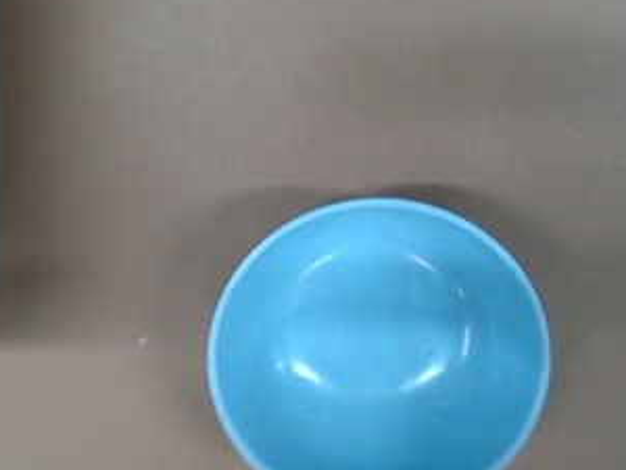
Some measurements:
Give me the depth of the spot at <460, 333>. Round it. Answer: About 36 centimetres.
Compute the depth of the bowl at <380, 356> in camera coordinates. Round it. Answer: About 36 centimetres.
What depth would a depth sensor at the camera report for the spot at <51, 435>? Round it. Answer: About 39 centimetres.
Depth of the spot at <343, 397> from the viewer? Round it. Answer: About 36 centimetres.
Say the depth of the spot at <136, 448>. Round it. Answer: About 39 centimetres.
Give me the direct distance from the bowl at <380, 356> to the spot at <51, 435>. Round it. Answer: About 17 centimetres.
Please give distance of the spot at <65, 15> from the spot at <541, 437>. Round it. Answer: About 29 centimetres.
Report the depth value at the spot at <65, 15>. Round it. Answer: About 34 centimetres.
